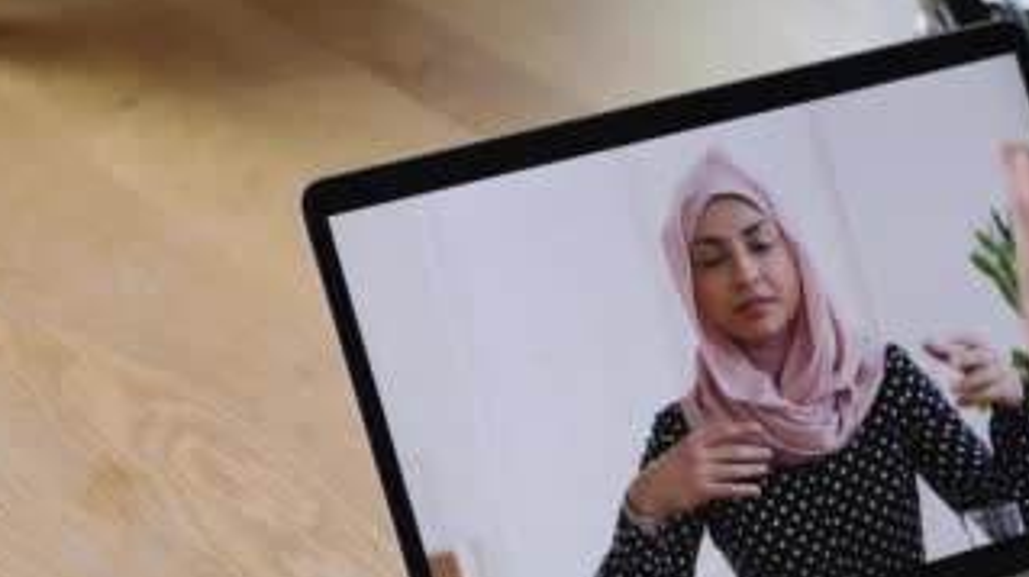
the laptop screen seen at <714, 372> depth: 151.8 cm
